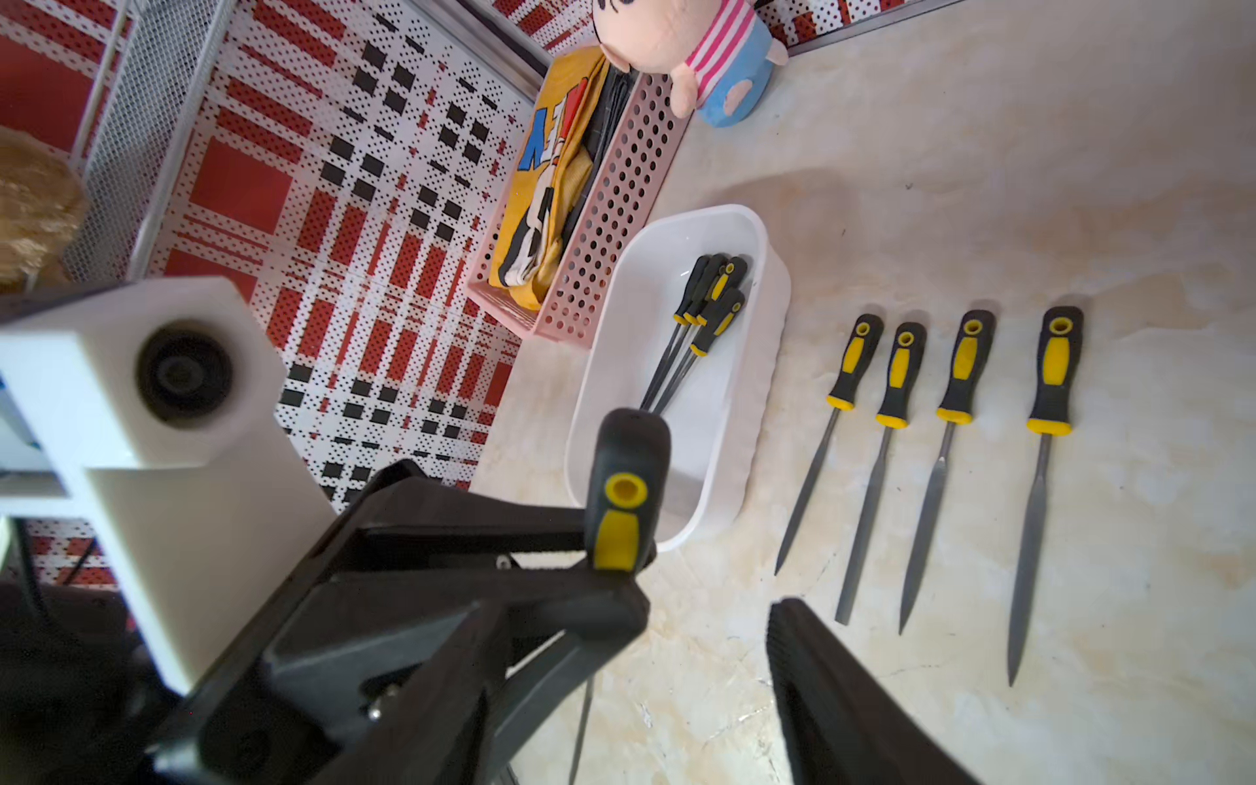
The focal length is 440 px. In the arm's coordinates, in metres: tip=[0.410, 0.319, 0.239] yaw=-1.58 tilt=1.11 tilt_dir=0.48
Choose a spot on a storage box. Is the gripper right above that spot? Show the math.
Storage box: pixel (771, 286)
Going straight down, the gripper lands at: (643, 636)
Gap right in the image ~ -0.031 m, ignoring height (the point only appears right of the landing spot because of the viewpoint)
Gap up in the image ~ 0.202 m
Image right, in the arm's axes = (cos(yaw), sin(yaw)) = (cos(-1.58), sin(-1.58)) = (-0.009, -1.000)
Image up, in the arm's axes = (-sin(yaw), cos(yaw)) = (1.000, -0.009)
Move = gap right * image right + gap up * image up = -0.031 * (-0.009, -1.000) + 0.202 * (1.000, -0.009) = (0.202, 0.029) m
New position = tip + move = (0.410, 0.319) + (0.202, 0.029) = (0.612, 0.348) m
Distance to move = sqrt(0.202**2 + 0.029**2) = 0.204 m
Lined up (within 0.02 m)? 0.204 >= 0.02, so no
